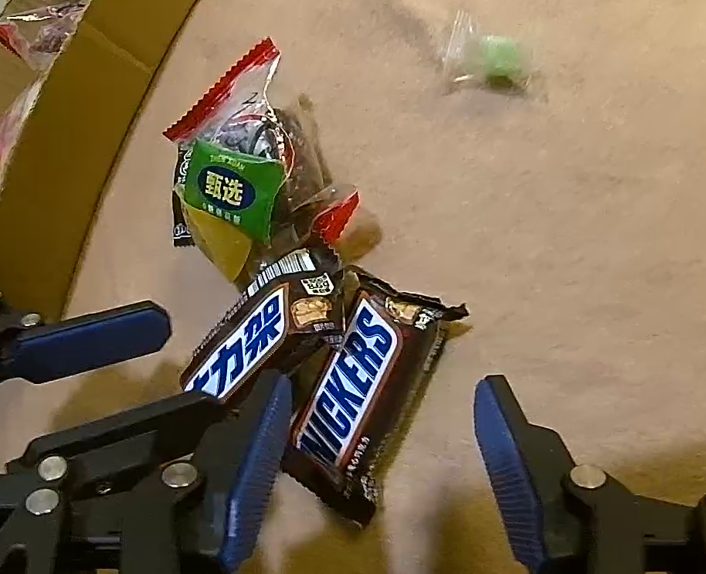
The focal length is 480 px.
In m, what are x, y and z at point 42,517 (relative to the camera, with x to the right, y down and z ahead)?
(-0.052, 0.039, 0.061)

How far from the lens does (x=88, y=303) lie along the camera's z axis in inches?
8.11

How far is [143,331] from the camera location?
0.140 meters

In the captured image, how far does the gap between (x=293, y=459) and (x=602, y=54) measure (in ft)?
0.548

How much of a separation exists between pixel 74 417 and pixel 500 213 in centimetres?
21.0

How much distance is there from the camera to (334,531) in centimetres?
14.2

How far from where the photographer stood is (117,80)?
0.195 meters

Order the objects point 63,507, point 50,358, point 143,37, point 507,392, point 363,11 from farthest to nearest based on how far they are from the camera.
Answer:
point 143,37
point 363,11
point 50,358
point 507,392
point 63,507

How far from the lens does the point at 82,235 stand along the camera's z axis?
0.692 feet

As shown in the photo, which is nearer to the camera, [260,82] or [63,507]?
[63,507]

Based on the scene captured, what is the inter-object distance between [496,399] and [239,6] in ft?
0.697

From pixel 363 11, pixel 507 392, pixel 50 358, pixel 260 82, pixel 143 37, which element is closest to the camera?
pixel 507 392

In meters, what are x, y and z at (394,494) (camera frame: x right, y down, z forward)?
(0.012, 0.064, 0.137)

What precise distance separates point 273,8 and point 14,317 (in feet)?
0.559

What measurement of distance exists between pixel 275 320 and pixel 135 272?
10.1 centimetres

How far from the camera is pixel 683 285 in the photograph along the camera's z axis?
113 millimetres

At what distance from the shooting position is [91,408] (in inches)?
7.64

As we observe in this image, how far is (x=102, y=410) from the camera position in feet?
0.626

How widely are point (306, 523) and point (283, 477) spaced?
0.018 metres

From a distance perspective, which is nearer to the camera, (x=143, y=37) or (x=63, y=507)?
(x=63, y=507)

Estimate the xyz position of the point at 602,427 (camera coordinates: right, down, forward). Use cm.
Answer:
(7.0, 4.1, 11.7)

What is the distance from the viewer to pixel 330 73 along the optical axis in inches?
6.75

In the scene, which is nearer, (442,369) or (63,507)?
(63,507)
